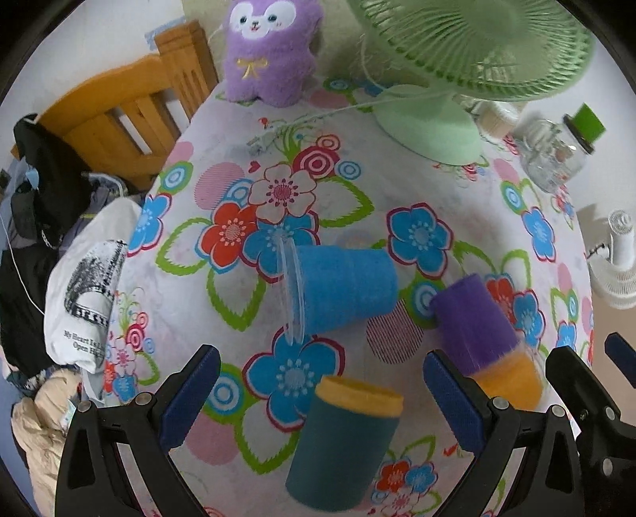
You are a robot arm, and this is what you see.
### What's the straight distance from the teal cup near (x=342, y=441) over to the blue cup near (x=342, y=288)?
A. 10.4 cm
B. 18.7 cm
A

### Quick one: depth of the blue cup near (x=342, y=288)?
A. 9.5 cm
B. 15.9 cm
B

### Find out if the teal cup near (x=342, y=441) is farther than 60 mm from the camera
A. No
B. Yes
B

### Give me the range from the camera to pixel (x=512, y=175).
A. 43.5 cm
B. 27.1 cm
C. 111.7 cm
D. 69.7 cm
B

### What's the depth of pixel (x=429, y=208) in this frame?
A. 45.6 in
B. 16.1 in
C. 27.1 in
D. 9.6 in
D

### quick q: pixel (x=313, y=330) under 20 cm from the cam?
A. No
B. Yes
B

